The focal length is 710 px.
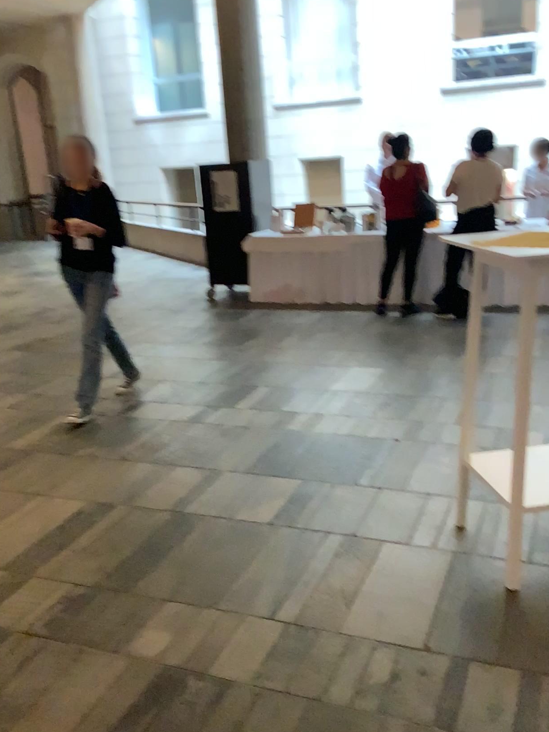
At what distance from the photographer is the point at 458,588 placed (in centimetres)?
251

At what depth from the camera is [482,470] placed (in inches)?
103

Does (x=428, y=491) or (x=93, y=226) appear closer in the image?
(x=428, y=491)

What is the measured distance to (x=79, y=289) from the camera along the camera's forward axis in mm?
4614

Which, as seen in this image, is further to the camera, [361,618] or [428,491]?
[428,491]

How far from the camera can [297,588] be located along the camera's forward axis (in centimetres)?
258

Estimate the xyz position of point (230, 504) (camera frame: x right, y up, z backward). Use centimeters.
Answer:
(-20, -63, -325)

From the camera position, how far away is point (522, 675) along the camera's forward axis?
207 centimetres

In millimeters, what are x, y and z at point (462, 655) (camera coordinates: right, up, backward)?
(578, -891, -2171)

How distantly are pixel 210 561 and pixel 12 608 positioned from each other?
735 millimetres

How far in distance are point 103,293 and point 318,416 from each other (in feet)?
5.35

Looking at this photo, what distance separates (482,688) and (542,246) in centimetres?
137

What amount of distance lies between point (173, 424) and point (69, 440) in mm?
607

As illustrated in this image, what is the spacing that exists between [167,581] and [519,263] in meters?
1.69

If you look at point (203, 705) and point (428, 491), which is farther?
point (428, 491)

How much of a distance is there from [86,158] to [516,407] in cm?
314

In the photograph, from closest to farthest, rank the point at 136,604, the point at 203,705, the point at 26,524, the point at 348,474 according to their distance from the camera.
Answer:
the point at 203,705, the point at 136,604, the point at 26,524, the point at 348,474

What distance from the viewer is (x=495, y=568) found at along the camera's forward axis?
261cm

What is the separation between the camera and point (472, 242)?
251 centimetres

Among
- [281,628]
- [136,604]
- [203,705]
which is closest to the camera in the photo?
[203,705]

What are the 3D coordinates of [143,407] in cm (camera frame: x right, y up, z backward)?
(-85, -27, -464)

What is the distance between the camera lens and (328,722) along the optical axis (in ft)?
6.40

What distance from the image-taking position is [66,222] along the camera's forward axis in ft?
14.5
